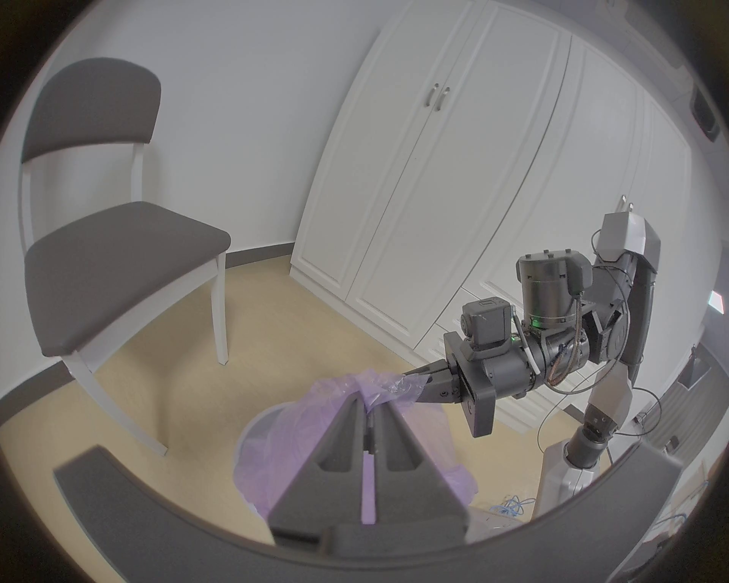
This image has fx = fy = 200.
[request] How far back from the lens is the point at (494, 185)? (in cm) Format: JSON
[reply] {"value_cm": 54.0}
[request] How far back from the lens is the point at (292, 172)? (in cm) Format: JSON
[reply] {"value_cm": 94.1}
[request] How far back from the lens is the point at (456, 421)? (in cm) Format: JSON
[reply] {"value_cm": 70.2}
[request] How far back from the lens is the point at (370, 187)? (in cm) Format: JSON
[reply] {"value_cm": 74.2}
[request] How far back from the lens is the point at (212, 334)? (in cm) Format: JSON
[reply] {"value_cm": 59.9}
